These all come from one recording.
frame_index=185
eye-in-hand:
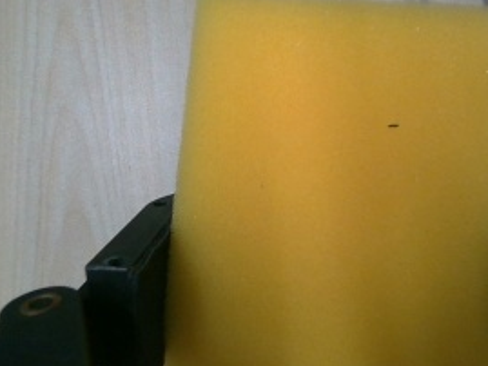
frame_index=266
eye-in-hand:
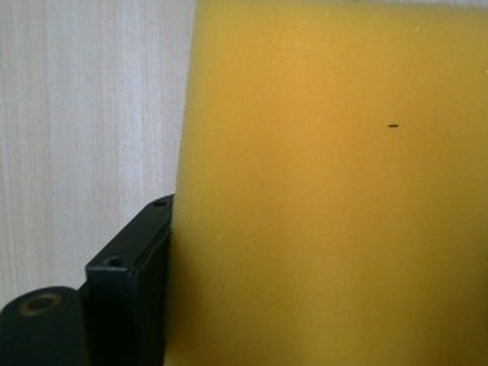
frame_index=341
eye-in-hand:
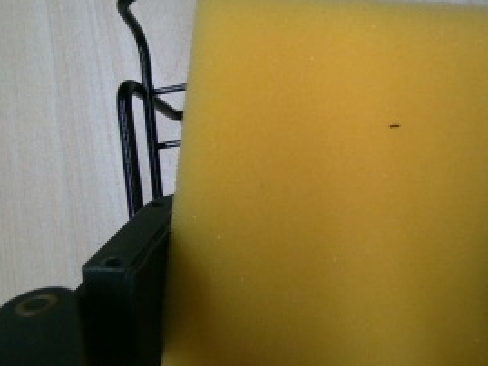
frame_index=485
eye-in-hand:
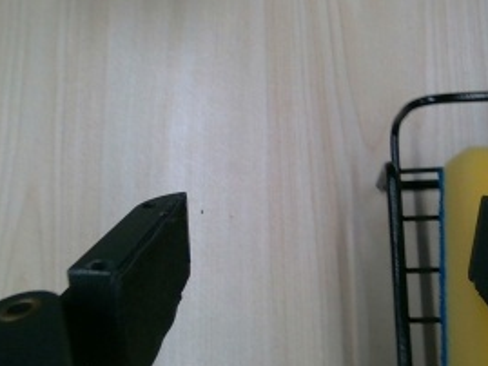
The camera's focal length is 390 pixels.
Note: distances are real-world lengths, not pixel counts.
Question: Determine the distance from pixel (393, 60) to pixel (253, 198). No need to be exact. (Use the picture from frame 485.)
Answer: 4 in

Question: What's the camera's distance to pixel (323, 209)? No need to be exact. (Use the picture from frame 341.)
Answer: 3 in

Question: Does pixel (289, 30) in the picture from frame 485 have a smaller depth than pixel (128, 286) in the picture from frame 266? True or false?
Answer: False

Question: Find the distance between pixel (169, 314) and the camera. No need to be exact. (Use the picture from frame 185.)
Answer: 3 in

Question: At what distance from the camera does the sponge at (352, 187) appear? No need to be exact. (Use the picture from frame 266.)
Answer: 3 in

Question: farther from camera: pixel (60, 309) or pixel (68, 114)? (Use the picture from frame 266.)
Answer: Pixel (68, 114)

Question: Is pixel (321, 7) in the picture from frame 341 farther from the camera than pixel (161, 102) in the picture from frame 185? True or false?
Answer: False

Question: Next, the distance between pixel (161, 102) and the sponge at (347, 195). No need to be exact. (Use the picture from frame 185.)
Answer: 5 in

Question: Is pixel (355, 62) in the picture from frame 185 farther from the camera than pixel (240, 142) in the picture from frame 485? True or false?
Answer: False

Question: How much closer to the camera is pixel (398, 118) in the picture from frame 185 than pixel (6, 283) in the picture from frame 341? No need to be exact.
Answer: 4 in

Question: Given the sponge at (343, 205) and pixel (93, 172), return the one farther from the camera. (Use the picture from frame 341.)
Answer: Pixel (93, 172)

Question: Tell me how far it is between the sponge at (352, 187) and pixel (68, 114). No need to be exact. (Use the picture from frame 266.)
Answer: 6 in

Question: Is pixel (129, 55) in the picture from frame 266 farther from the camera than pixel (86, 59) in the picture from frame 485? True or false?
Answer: False

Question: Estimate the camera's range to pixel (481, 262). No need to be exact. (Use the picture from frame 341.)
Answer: 3 in

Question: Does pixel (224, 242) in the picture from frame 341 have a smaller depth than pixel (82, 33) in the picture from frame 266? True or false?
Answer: True

